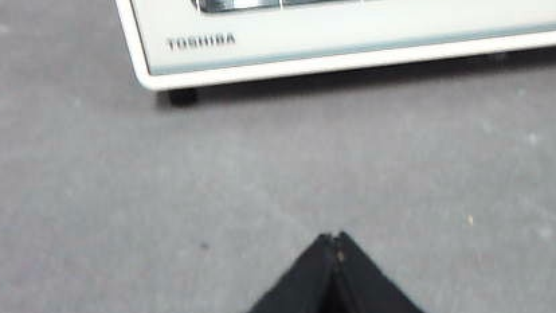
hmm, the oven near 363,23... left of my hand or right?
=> I'd say right.
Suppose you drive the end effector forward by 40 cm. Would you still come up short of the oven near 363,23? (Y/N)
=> N
